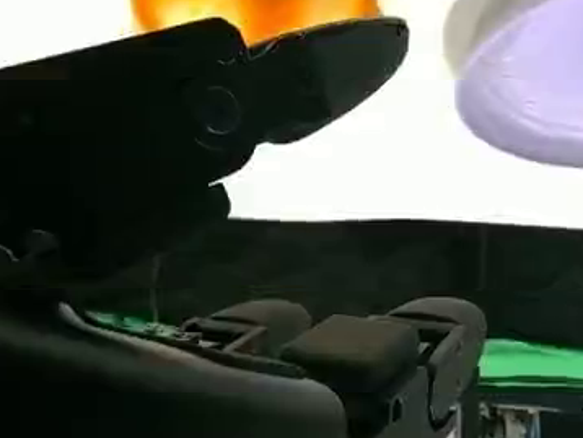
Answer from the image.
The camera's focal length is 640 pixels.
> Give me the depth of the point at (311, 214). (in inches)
23.5 in
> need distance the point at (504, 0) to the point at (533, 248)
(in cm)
68.9 cm
